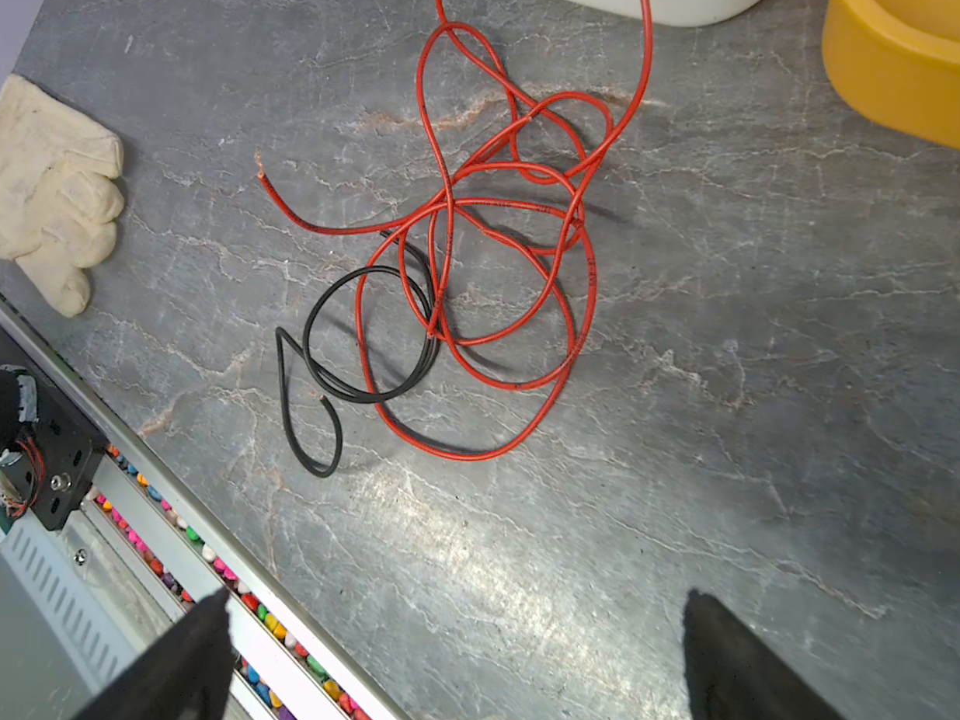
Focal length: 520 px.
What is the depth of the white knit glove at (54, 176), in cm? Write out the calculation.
Physical span: about 13.0 cm
Edge pixels: (7, 258), (89, 118)
Apparent span = sqrt((89 - 7)^2 + (258 - 118)^2) = 162 px
Depth = focal length * physical span / apparent span = 520 * 13.0 / 162 = 41.7 cm
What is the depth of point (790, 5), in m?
0.233
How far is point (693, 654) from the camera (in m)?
0.091
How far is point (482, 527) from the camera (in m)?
0.250
